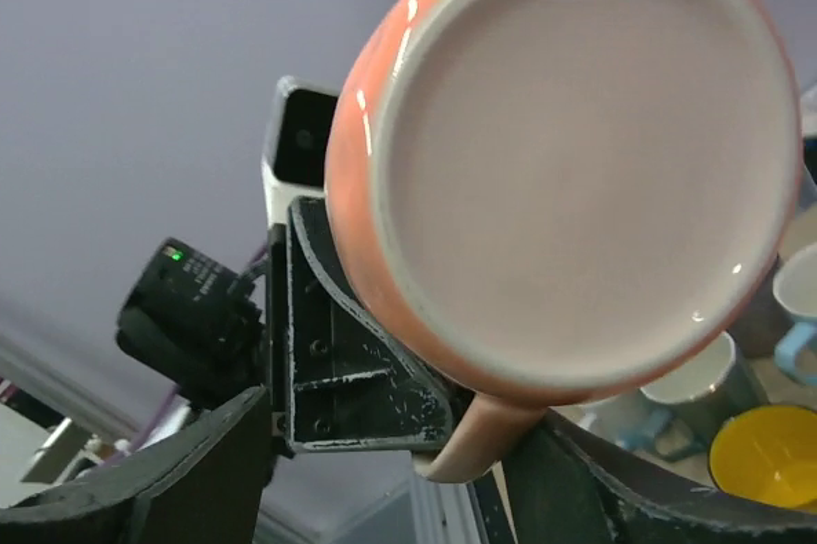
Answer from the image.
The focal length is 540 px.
From the end effector fingertips to the blue mug at (x=797, y=277) it is 45 cm.
The pink mug at (x=564, y=170) sits 8 cm from the gripper's fingertips.
Taken left-right from the claw, the yellow mug at (x=763, y=453) is located 30 cm right.
